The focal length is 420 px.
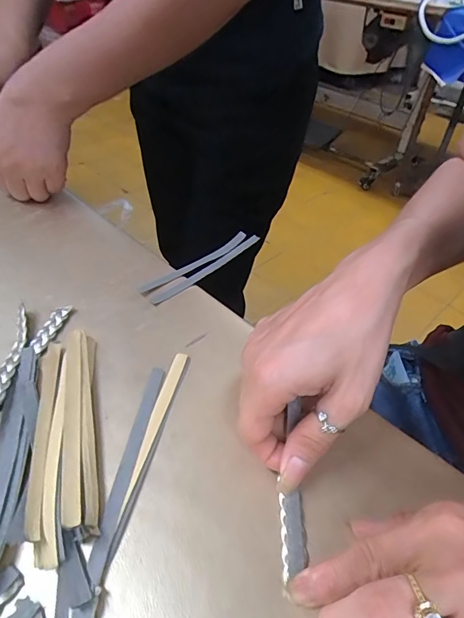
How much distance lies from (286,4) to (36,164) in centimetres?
34.6

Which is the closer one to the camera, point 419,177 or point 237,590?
point 237,590

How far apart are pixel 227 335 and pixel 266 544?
145 mm

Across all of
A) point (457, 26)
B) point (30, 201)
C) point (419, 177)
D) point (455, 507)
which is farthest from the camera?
point (419, 177)

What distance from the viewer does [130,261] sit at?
0.373 meters

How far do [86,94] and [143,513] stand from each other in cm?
35.4

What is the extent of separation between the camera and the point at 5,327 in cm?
31.3

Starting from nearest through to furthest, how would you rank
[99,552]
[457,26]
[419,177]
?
1. [99,552]
2. [457,26]
3. [419,177]

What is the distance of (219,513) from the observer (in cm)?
22.8

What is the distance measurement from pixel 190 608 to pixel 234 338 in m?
0.172

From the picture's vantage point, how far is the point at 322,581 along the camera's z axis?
0.195m

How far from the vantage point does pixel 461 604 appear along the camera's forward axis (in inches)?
6.21

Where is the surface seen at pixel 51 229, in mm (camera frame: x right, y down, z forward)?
(-172, -76, 395)

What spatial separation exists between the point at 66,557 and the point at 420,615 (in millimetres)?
155

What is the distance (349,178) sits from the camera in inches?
79.65

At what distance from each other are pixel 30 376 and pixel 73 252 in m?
0.139

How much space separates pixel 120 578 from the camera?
20.2cm

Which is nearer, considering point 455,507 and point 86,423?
point 455,507

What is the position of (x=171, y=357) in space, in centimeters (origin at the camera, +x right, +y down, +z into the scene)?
(-4.4, 3.5, 29.7)

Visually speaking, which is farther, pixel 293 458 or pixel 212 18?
pixel 212 18

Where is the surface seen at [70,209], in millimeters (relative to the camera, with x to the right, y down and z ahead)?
(-165, -102, 426)

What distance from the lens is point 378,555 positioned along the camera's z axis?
0.617 ft

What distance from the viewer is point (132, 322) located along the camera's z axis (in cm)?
32.1
